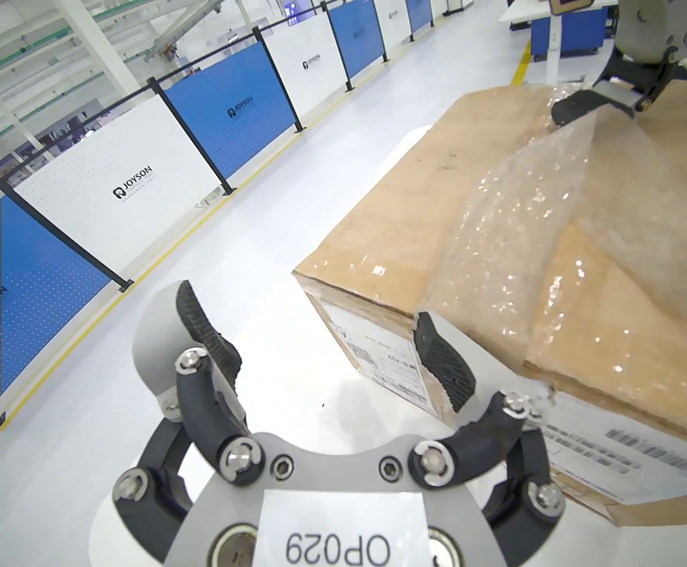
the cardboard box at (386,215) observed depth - 18.1 cm.
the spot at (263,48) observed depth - 272.3 cm.
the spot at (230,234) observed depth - 216.0 cm.
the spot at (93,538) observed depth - 25.2 cm.
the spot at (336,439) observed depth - 24.9 cm.
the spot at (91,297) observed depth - 207.5 cm.
